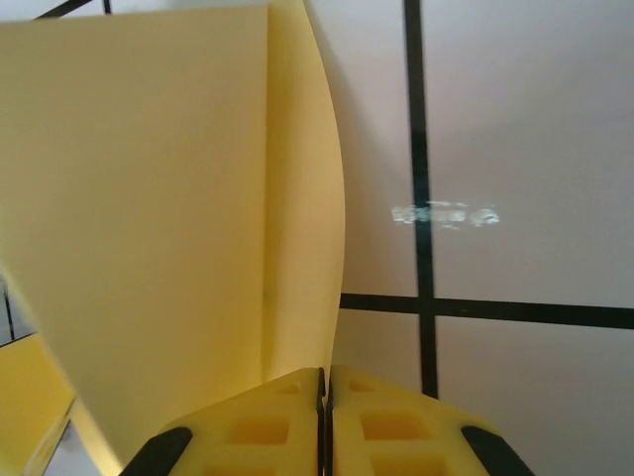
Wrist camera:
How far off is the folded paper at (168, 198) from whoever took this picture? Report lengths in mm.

Somewhere near 95 mm.

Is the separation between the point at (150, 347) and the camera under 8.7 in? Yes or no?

Yes

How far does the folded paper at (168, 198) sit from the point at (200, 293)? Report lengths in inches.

They're about 1.0 in apart.

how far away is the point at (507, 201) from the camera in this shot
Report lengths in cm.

Around 7.9 cm.

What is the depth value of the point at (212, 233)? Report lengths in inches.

The point at (212, 233) sits about 3.9 in away.

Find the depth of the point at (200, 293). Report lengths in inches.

About 3.9 in from the camera.

